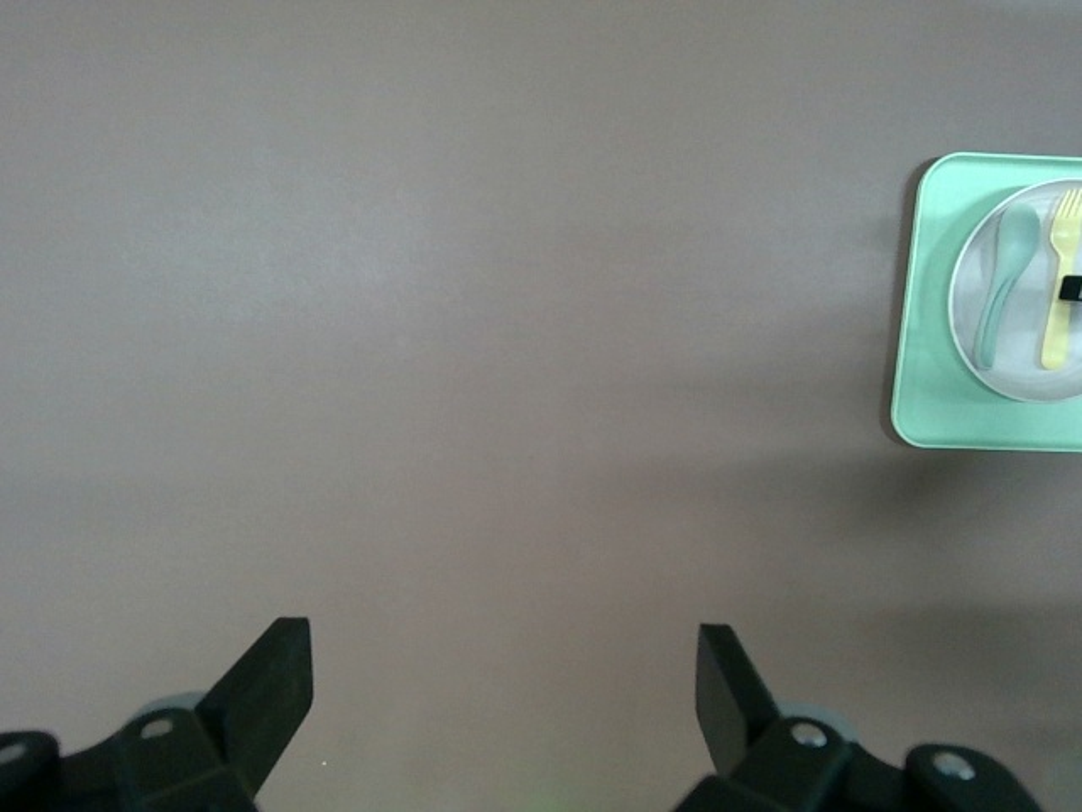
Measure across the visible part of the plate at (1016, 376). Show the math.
Real size ≈ 18.4 cm
Edges: (1015, 193), (1015, 398)
Size in the image = 398 − 193 = 205 px
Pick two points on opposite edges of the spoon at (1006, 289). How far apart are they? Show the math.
Real size ≈ 14.4 cm
Edges: (991, 365), (1024, 204)
Size in the image = √((1024 − 991)² + (365 − 204)²) = 164 px
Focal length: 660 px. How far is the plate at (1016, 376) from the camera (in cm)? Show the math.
Depth = focal length × real size / size in the image = 660 × 18.4 / 205 = 59.2 cm
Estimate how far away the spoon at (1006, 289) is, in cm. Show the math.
Depth = focal length × real size / size in the image = 660 × 14.4 / 164 = 58.0 cm
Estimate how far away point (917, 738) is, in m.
0.673
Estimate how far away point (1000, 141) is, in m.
0.585
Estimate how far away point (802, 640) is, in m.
0.652
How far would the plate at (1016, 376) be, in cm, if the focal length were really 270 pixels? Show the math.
Depth = focal length × real size / size in the image = 270 × 18.4 / 205 = 24.2 cm
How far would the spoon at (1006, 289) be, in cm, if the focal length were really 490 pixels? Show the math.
Depth = focal length × real size / size in the image = 490 × 14.4 / 164 = 43.0 cm
